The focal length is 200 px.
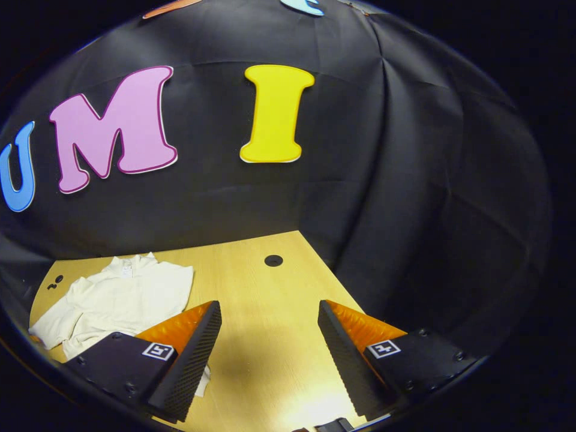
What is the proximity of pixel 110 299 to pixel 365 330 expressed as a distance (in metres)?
0.590

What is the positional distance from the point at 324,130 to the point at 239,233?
46.7 centimetres

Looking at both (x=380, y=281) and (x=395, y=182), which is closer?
(x=395, y=182)

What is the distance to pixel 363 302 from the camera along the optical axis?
679 millimetres

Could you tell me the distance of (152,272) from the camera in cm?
43.9

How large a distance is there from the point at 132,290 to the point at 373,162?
2.912 feet

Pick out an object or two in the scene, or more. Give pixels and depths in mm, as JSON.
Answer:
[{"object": "table", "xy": [260, 336], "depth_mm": 327}, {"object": "garment", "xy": [117, 300], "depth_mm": 309}]

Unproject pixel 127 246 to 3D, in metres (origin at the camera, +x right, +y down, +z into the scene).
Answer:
(-0.536, 0.117, 0.477)

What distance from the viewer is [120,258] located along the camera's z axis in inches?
18.84

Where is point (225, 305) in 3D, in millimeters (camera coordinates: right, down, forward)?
(-142, 244, 397)

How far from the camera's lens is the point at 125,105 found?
0.803 ft

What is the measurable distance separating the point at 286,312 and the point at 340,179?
501 millimetres

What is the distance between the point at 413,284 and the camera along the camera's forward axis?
0.527 m

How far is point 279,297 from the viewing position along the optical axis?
1.414ft

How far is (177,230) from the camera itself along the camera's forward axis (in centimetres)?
52.6

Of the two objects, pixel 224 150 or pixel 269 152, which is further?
pixel 269 152

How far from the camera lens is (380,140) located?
581mm

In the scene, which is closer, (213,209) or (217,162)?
(217,162)
